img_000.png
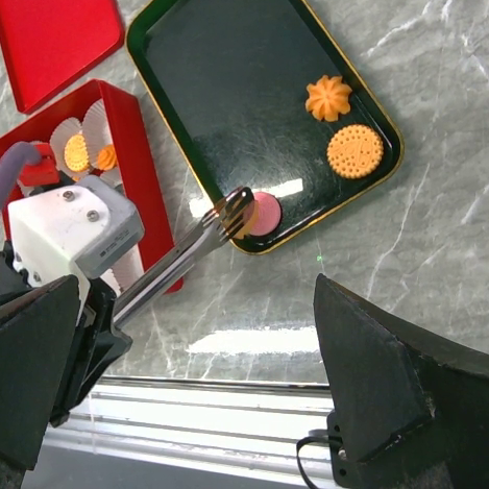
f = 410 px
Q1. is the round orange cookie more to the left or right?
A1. right

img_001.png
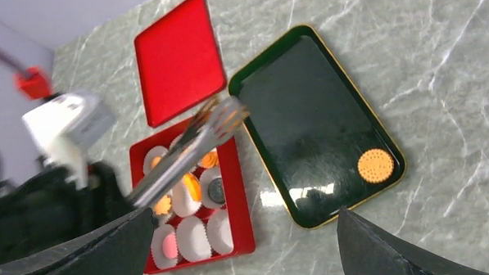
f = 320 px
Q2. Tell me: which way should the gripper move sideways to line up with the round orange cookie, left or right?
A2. right

